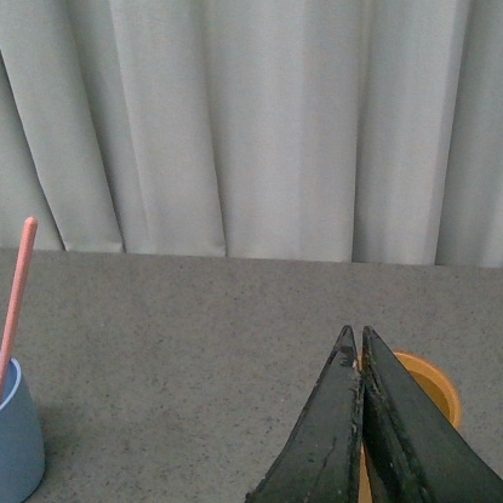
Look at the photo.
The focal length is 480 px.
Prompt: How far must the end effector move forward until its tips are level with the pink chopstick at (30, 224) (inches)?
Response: Looks like 8.1 in.

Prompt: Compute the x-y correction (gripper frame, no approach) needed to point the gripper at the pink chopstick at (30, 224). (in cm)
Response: It's 19.4 cm to the left and 8.9 cm down.

